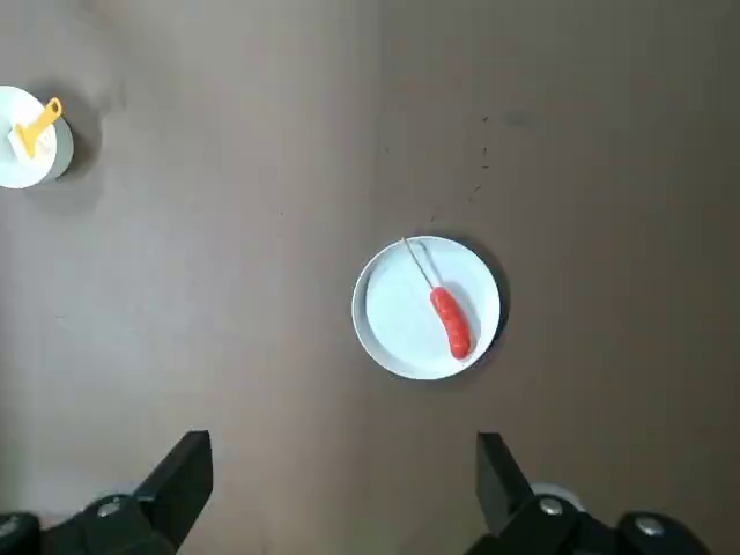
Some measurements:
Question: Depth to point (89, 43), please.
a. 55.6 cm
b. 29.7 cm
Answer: a

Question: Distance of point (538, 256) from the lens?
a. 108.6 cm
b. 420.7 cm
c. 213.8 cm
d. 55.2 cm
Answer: d

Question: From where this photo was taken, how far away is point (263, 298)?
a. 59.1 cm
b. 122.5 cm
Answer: a

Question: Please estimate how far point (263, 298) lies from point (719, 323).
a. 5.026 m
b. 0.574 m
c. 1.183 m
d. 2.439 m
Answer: b

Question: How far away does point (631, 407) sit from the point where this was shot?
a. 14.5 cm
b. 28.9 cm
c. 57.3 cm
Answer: c

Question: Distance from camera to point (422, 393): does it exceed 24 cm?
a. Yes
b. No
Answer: a

